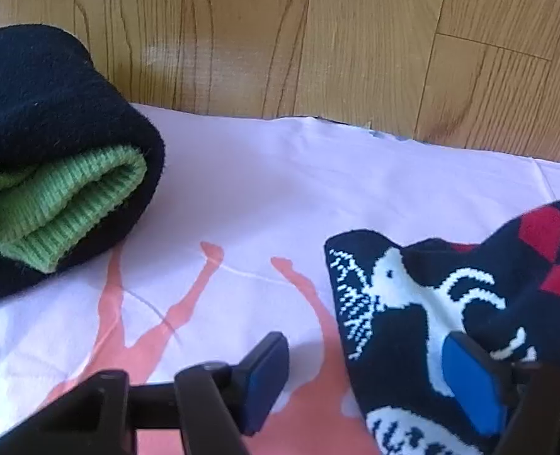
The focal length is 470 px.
Depth estimate for the point at (125, 299), please. I need it in inches. Roughly is fine. Use a full sentence.
Answer: The picture puts the point at (125, 299) at a depth of 7 in.
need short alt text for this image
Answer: Gripper over dark knitwear on a pink sheet
The pink sheet @ (247, 192) — depth? I need it in inches. Roughly is fine. Use a full sentence.
Answer: From the viewpoint of this photo, the pink sheet @ (247, 192) is 10 in away.
Distance of the pink sheet @ (247, 192) relative to the point at (34, 382)? I need it in inches. Roughly is fine. Use a full sentence.
Answer: The real-world distance between the point at (34, 382) and the pink sheet @ (247, 192) is approximately 6 in.
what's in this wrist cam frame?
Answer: Two dark knitted items, one with a green ribbed part and one with white and red patterns, lie on a pale pink sheet over a wood floor, with blue-tipped gripper fingers in front.
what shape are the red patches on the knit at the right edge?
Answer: Angular, diamond-like
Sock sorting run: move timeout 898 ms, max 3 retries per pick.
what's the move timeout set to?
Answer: 898 ms
Which one is more in the foreground, the point at (269, 122) or the point at (34, 382)? Use a full sentence.
Answer: From the camera's viewpoint, the closer of the point at (269, 122) and the point at (34, 382) is the point at (34, 382).
